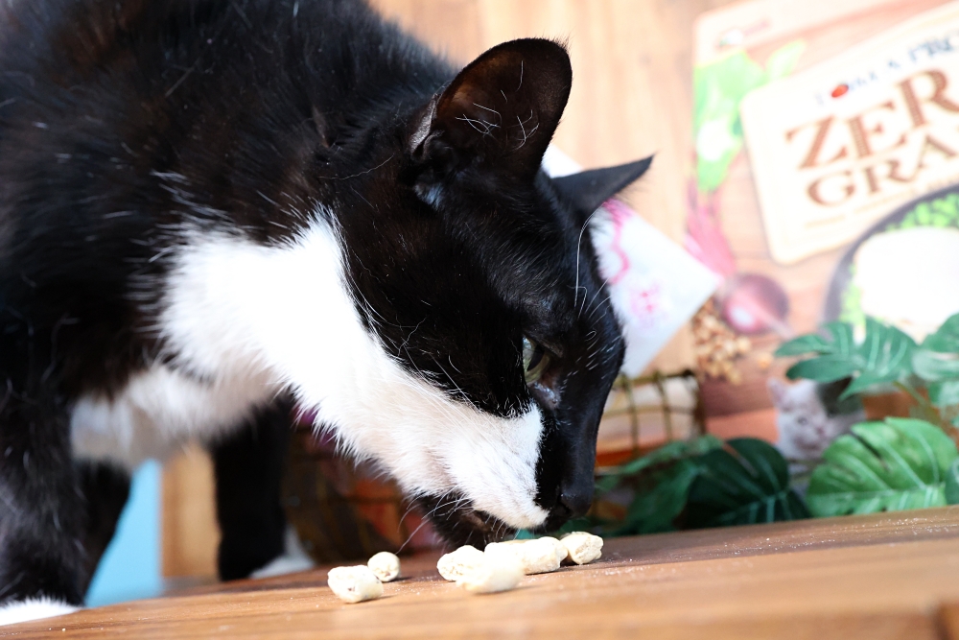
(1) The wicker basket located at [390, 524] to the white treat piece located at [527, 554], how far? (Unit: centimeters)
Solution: 21.6 cm
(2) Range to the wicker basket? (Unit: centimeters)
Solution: 53.6 cm
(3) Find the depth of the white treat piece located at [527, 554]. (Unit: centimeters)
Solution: 33.1 cm
